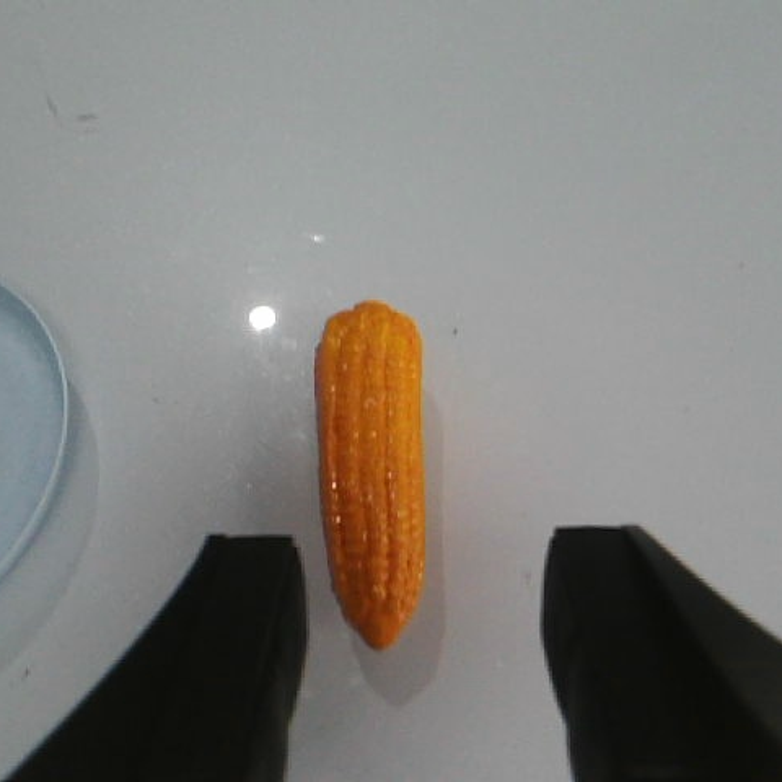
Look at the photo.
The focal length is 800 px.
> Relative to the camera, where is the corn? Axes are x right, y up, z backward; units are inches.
(-0.6, 0.3, -12.9)
